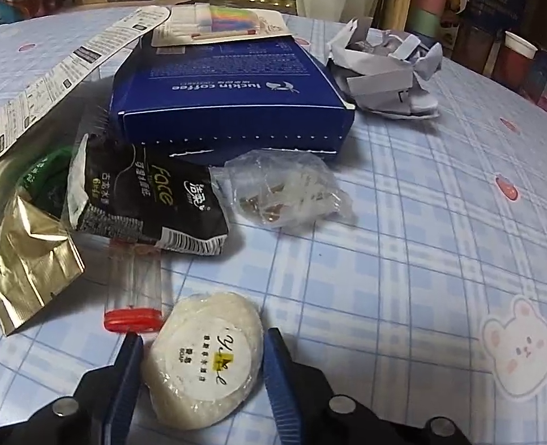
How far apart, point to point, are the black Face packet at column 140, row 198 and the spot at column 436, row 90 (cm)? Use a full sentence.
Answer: The distance of the black Face packet at column 140, row 198 from the spot at column 436, row 90 is about 34.7cm.
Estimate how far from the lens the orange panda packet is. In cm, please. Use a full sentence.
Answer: No orange panda packet in view, so I can't say.
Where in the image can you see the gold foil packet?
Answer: column 32, row 260
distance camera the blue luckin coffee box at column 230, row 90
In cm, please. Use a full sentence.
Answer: The range from the camera to the blue luckin coffee box at column 230, row 90 is 17.1cm.
